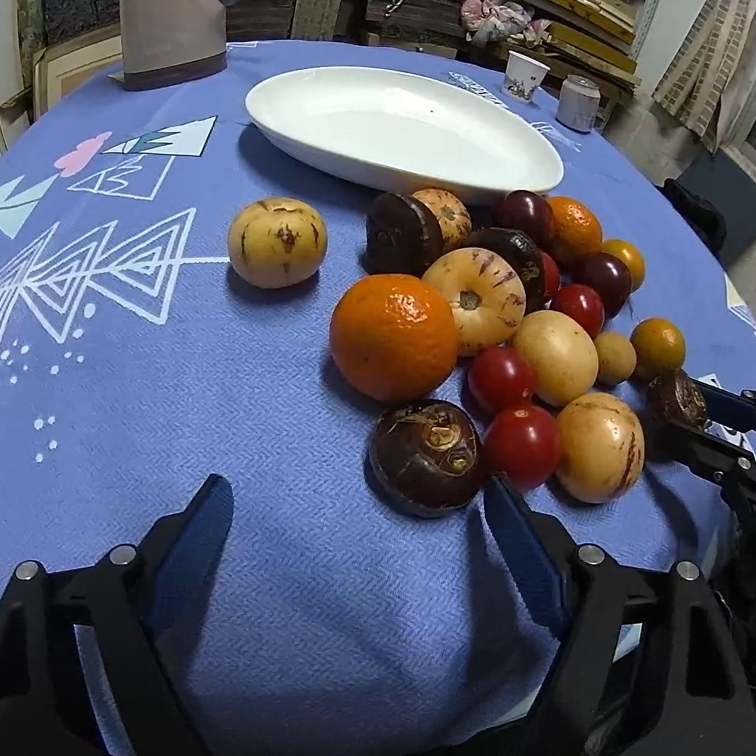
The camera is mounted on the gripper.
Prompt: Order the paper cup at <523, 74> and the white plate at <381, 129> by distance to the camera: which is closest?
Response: white plate

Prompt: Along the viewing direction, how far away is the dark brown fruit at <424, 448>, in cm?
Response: 11.4

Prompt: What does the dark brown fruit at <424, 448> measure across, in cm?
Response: 3.7

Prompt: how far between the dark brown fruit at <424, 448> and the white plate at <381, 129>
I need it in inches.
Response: 10.8

